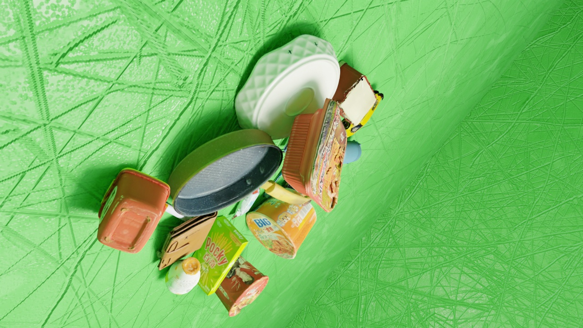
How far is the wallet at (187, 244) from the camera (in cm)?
78.9
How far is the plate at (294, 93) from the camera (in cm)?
70.1
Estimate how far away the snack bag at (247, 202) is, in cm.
91.0
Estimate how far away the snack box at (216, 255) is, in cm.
89.8
